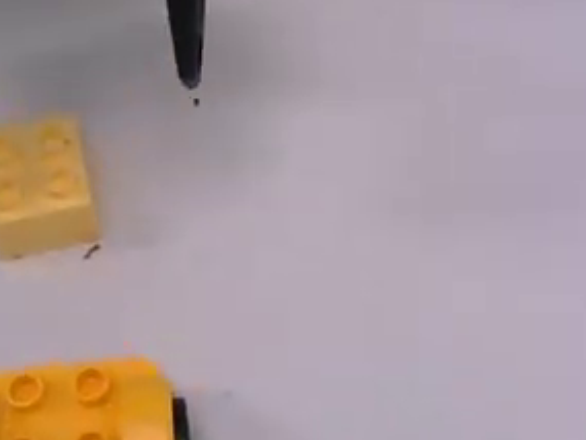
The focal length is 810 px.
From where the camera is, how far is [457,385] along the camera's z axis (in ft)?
0.726

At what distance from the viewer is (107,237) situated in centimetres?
24.3

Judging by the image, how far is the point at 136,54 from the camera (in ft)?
0.950

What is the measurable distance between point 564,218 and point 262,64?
0.112 m

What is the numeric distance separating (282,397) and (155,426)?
48 millimetres

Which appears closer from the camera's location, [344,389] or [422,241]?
[344,389]

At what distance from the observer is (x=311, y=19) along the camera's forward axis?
0.302 metres

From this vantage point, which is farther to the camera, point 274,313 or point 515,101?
point 515,101

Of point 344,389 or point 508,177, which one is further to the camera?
point 508,177

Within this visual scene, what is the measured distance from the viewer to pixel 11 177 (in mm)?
229

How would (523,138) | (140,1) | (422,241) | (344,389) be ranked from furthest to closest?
(140,1), (523,138), (422,241), (344,389)

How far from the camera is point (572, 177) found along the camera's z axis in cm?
26.4

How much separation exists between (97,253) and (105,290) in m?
0.013

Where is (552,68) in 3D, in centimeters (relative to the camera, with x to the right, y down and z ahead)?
(8.9, -5.3, 29.2)

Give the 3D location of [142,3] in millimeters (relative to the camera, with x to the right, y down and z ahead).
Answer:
(-58, -84, 306)

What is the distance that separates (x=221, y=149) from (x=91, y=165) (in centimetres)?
4.3

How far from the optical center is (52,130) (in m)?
0.237

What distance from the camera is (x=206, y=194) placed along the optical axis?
0.254 metres

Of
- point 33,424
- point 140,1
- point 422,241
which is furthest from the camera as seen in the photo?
point 140,1

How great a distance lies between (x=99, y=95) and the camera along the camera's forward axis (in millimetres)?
276

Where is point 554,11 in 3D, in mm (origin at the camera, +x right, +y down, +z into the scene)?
(96, -78, 310)

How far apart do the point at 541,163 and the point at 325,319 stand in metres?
0.091
